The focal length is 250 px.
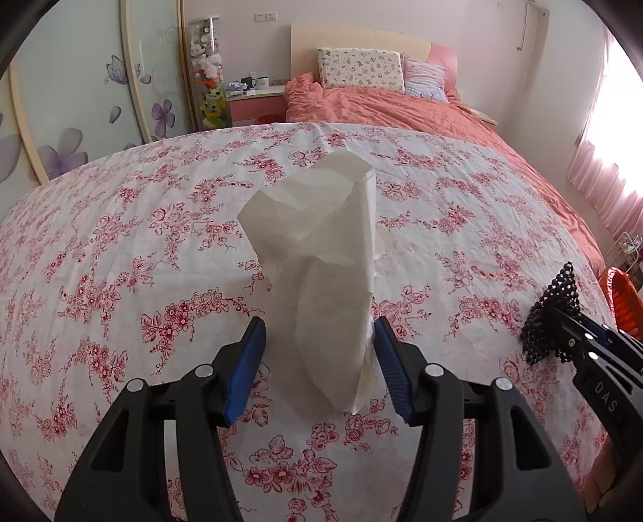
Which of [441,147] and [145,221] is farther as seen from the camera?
[441,147]

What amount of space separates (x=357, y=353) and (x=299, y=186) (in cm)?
7.2

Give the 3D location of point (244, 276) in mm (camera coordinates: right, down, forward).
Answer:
(-42, 7, 134)

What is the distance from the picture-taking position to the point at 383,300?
0.13 m

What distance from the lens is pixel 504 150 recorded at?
0.93 m

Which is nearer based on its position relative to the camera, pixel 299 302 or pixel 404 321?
pixel 299 302

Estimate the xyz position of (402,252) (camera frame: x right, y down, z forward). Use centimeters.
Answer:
(5.1, -0.7, 15.0)

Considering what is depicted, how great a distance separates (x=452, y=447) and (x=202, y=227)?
0.581ft

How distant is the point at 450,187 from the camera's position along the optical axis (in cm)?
20.3

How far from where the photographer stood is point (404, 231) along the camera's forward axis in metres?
0.16

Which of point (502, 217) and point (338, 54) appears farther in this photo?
point (338, 54)

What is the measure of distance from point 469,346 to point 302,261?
9.9 centimetres

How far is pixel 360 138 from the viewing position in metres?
0.25

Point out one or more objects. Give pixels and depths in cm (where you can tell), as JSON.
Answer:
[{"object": "scrap", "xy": [553, 313]}, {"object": "crumpled white tissue", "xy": [322, 273], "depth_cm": 8.6}, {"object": "floral sheet", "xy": [161, 241], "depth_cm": 14.8}]

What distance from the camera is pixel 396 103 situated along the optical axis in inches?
43.91

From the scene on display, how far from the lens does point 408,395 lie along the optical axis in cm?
6.6

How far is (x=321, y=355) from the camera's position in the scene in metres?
0.09

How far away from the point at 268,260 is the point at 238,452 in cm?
8.6
